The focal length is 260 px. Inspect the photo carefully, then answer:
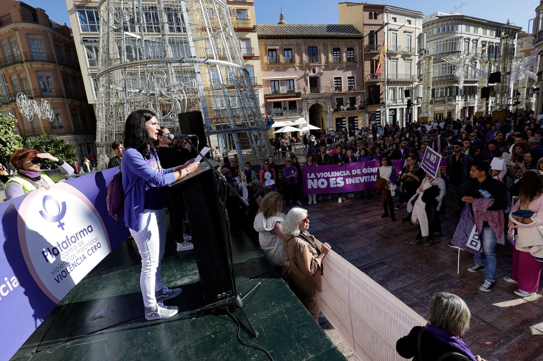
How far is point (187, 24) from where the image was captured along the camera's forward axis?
9.26m

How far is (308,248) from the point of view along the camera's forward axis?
290 cm

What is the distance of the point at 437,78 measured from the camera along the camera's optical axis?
45.0 metres

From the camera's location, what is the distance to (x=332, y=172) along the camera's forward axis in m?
9.15

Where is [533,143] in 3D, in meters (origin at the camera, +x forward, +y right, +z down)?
(5.66, 5.68, -0.81)

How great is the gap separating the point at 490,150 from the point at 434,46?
1935 inches

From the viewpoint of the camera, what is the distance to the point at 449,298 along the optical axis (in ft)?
5.87

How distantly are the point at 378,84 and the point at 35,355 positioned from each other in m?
41.5

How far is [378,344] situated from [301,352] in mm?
823

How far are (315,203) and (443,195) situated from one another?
4396 millimetres

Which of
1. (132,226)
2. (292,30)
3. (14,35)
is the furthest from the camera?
(292,30)

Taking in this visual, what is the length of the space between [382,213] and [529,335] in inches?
176

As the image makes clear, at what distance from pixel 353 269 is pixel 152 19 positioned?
10.7m

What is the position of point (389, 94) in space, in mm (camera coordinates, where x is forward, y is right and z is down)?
(38562, 17433, -12717)

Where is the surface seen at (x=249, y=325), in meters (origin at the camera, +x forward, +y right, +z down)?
(2.45, -0.21, 1.37)

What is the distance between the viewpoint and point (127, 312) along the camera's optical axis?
2904 mm

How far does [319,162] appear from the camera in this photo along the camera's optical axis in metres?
9.89

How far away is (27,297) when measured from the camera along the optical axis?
2.58m

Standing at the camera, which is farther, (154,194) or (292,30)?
(292,30)

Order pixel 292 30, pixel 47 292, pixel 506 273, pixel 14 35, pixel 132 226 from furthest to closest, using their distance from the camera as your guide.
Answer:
pixel 292 30
pixel 14 35
pixel 506 273
pixel 47 292
pixel 132 226

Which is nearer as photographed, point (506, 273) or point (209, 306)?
point (209, 306)

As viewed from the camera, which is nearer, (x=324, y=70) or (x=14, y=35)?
(x=14, y=35)

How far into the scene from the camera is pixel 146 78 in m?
9.21
